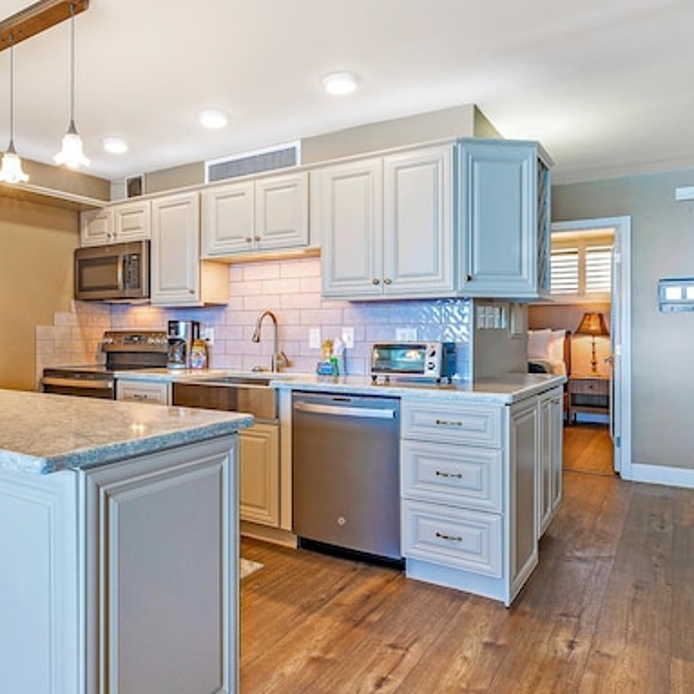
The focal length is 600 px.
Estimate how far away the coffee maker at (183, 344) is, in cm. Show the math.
Opposite edges: (183, 320), (183, 368)
Actual span: about 35.3 cm
Span in the image = 368 - 320 = 48 px
Distance from the camera = focal length * actual span / span in the image = 600 * 35.3 / 48 = 441.2 cm
